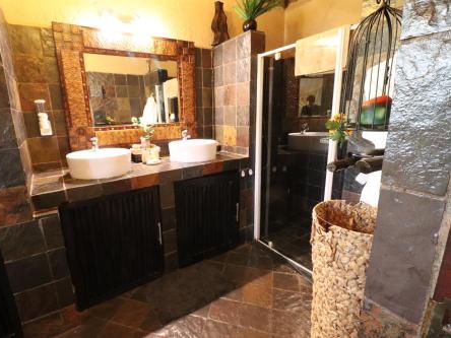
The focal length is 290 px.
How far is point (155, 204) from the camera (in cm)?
184.7
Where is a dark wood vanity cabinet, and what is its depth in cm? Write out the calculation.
Position in the image: (113, 244)
Endpoints: (77, 307), (149, 187)
Span in pixels = √((149 − 77)² + (307 − 187)²) = 140 px
Real span ≈ 83.4 cm
Distance = focal length × real span / span in pixels = 290 × 83.4 / 140 = 172.8 cm
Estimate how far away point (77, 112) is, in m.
1.941
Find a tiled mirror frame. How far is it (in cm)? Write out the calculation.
Position in the image: (118, 47)
Endpoints: (60, 71), (195, 97)
Span in pixels = √((195 − 60)² + (97 − 71)²) = 137 px
Real span ≈ 92.5 cm
Distance = focal length × real span / span in pixels = 290 × 92.5 / 137 = 195.8 cm
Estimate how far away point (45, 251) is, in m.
1.537
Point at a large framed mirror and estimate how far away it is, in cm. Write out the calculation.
Position in the image: (124, 85)
Endpoints: (60, 71), (194, 102)
Span in pixels = √((194 − 60)² + (102 − 71)²) = 138 px
Real span ≈ 97.4 cm
Distance = focal length × real span / span in pixels = 290 × 97.4 / 138 = 204.7 cm
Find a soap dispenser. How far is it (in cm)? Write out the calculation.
Position in the image: (43, 118)
Endpoints: (39, 99), (47, 135)
Span in pixels = √((47 − 39)² + (135 − 99)²) = 37 px
Real span ≈ 22.6 cm
Distance = focal length × real span / span in pixels = 290 × 22.6 / 37 = 177.1 cm
